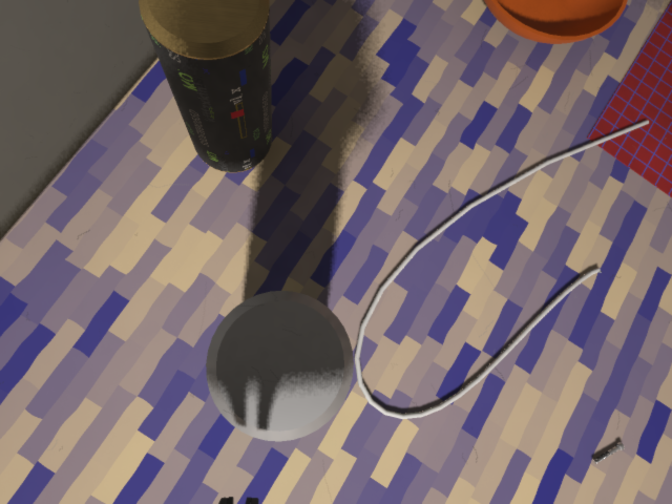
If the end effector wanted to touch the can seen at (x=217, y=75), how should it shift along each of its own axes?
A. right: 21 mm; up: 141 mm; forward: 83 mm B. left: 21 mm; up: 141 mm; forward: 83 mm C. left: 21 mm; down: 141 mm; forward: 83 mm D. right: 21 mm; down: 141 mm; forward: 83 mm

B. left: 21 mm; up: 141 mm; forward: 83 mm

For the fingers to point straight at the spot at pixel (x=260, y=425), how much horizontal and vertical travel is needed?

Right: 3 mm; up: 12 mm

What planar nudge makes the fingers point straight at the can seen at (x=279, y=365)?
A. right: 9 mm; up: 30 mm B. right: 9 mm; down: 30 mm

A. right: 9 mm; up: 30 mm

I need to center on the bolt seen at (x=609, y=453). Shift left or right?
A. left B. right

B. right

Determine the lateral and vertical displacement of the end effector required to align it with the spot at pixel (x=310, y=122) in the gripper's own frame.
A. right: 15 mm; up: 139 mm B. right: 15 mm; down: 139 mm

A. right: 15 mm; up: 139 mm

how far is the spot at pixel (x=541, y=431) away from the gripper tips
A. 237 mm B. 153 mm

A. 237 mm

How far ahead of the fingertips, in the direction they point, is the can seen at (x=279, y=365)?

30 mm

